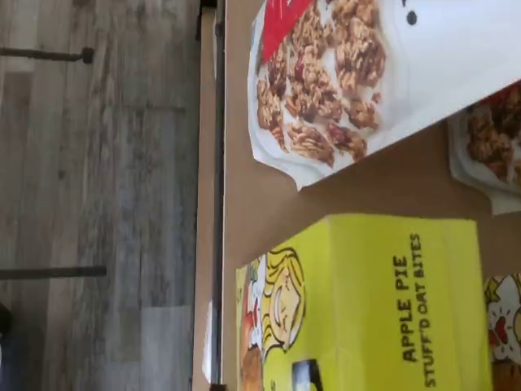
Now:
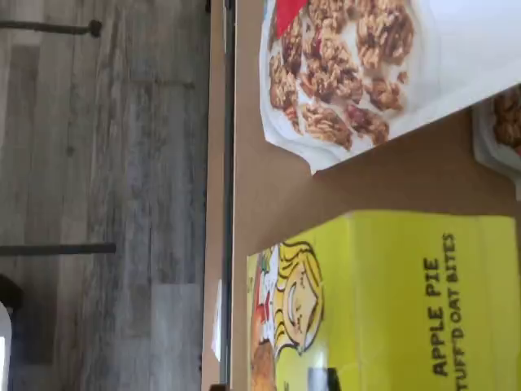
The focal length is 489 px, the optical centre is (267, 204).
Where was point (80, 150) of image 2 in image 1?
[72, 173]
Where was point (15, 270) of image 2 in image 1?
[4, 293]
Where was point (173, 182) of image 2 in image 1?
[164, 204]
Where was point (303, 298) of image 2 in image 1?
[287, 299]
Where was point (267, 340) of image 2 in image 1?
[255, 345]
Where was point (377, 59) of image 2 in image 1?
[354, 82]
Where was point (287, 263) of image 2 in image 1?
[274, 270]
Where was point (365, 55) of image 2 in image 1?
[343, 78]
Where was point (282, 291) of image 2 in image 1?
[269, 296]
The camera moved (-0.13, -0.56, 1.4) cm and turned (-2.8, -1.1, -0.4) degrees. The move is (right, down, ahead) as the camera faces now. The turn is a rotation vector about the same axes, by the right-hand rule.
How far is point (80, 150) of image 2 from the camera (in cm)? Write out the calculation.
Same point in image 1: (72, 173)
Lens distortion: small
Corrected for the turn = (72, 173) rotated by (2.8, 1.1, 0.4) degrees = (82, 148)
Shift in x = 82 − 80 = 2 px, too small to triangulate
Depth ≈ 99.5 cm
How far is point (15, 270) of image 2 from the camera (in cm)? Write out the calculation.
Same point in image 1: (4, 293)
Lens distortion: small
Corrected for the turn = (4, 293) rotated by (2.8, 1.1, 0.4) degrees = (17, 266)
Shift in y = 266 − 270 = -4 px, too small to triangulate
Depth ≈ 93.4 cm
